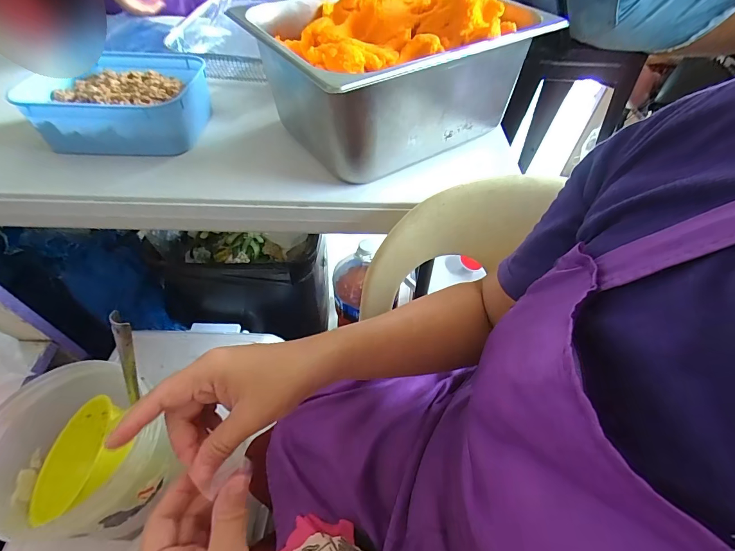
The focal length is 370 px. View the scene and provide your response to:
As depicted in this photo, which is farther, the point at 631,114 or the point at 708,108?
the point at 631,114

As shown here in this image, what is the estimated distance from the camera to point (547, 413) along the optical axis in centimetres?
16.3

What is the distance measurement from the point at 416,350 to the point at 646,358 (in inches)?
7.75

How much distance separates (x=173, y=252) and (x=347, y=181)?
455 millimetres

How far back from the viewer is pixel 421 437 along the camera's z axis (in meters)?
0.433

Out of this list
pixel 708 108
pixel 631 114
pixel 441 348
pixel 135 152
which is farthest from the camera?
pixel 631 114

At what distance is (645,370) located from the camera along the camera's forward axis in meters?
0.152

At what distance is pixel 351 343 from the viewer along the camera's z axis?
0.289 m

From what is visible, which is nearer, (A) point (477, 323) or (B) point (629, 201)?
(B) point (629, 201)

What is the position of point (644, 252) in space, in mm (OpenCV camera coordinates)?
(142, -12, 182)

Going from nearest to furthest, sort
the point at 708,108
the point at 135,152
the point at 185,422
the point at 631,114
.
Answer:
the point at 708,108
the point at 185,422
the point at 135,152
the point at 631,114

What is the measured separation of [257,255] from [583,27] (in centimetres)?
75.7

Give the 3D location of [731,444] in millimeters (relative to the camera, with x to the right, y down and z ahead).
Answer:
(125, 58, 124)

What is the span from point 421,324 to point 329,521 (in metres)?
0.259

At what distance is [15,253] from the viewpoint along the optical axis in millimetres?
627

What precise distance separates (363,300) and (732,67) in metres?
1.324

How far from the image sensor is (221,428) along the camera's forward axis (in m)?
0.250

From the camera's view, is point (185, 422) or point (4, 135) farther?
point (4, 135)

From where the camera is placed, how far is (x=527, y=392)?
0.587ft

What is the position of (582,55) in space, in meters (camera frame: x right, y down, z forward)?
(0.427, -0.436, 0.696)

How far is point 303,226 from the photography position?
17.24 inches

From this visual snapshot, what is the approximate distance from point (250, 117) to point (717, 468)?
23.74 inches

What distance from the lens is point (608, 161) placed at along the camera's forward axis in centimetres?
24.2
